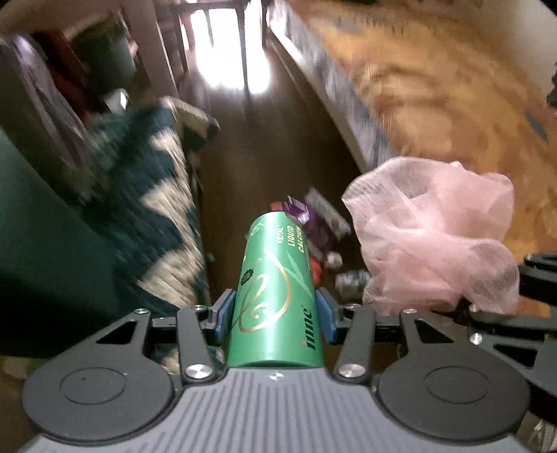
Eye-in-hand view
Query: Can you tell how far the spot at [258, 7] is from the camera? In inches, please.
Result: About 43.1 inches.
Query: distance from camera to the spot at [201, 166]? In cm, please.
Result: About 92.4 centimetres.
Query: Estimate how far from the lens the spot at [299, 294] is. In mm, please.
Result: That's 117 millimetres.
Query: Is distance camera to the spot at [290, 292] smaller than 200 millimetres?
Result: yes
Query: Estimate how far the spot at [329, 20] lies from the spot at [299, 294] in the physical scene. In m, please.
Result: Roughly 1.041 metres in a straight line.
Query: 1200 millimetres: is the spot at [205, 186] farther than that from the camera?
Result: no
